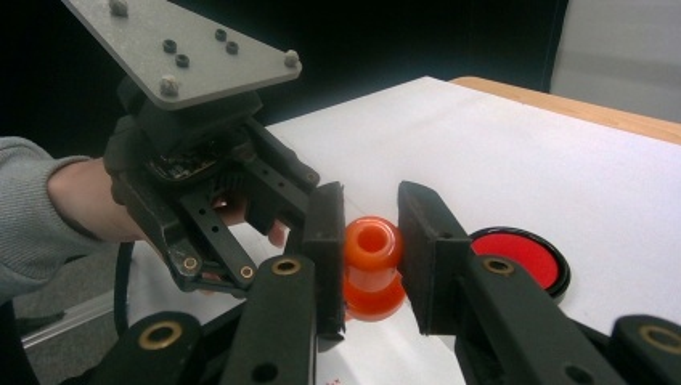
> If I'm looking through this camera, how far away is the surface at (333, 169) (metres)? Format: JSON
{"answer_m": 0.392}
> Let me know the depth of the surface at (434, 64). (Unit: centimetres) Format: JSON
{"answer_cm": 107.3}
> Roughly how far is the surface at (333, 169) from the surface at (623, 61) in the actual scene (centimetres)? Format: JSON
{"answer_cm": 151.7}
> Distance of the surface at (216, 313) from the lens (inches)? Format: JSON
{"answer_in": 9.6}
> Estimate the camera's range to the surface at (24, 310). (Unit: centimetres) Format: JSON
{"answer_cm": 119.4}
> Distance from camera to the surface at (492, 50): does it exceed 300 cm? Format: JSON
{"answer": false}
